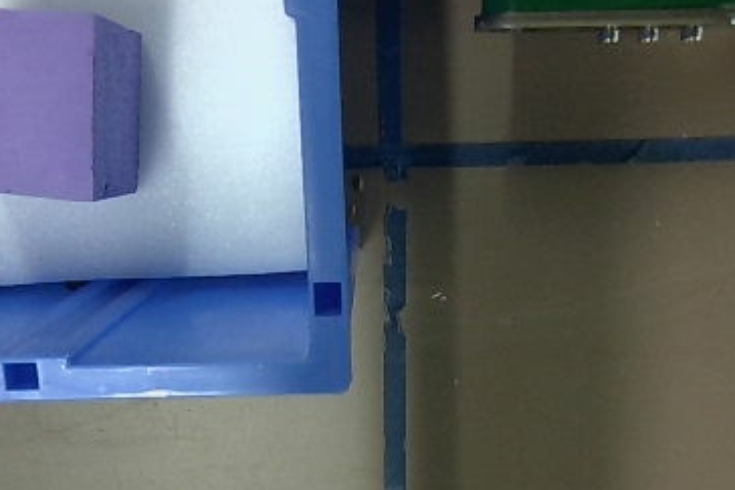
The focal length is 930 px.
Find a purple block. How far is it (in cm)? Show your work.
Location: (21, 101)
Edges: (26, 197), (33, 12)
Apparent size = √((33 − 26)² + (197 − 12)²) = 185 px
Real size ≈ 6.0 cm
Depth = focal length × real size / apparent size = 930 × 6.0 / 185 = 30.2 cm
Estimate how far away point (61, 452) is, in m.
0.440
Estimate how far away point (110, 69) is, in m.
0.328
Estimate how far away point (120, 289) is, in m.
0.381
